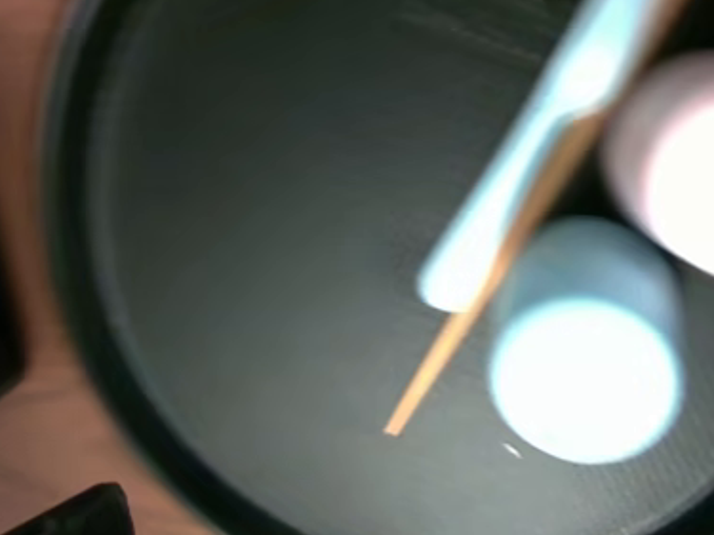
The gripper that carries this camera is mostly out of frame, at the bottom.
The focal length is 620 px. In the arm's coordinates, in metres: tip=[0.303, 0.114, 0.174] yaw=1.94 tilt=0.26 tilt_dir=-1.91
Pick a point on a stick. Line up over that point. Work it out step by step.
Stick: pixel (446, 345)
Spot straight below the gripper: (513, 336)
Gap right in the image ≈ -0.037 m
Gap up in the image ≈ -0.033 m
Image right, in the arm's axes = (cos(yaw), sin(yaw)) = (cos(1.94), sin(1.94)) = (-0.361, 0.933)
Image up, in the arm's axes = (-sin(yaw), cos(yaw)) = (-0.933, -0.361)
Move = gap right · image right + gap up · image up = -0.037 · (-0.361, 0.933) + (-0.033) · (-0.933, -0.361) = (0.044, -0.023) m
New position = tip + move = (0.303, 0.114) + (0.044, -0.023) = (0.347, 0.091) m
Length of the move = √(0.044² + (-0.023)²) = 0.050 m
Lined up before moving (within 0.02 m)? 0.050 ≥ 0.02, so no
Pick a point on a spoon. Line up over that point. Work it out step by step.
Spoon: pixel (537, 120)
Spot straight below the gripper: (513, 336)
Gap right in the image ≈ 0.001 m
Gap up in the image ≈ 0.066 m
Image right, in the arm's axes = (cos(yaw), sin(yaw)) = (cos(1.94), sin(1.94)) = (-0.361, 0.933)
Image up, in the arm's axes = (-sin(yaw), cos(yaw)) = (-0.933, -0.361)
Move = gap right · image right + gap up · image up = 0.001 · (-0.361, 0.933) + 0.066 · (-0.933, -0.361) = (-0.062, -0.023) m
New position = tip + move = (0.303, 0.114) + (-0.062, -0.023) = (0.241, 0.091) m
Length of the move = √((-0.062)² + (-0.023)²) = 0.066 m
Lined up before moving (within 0.02 m)? 0.066 ≥ 0.02, so no
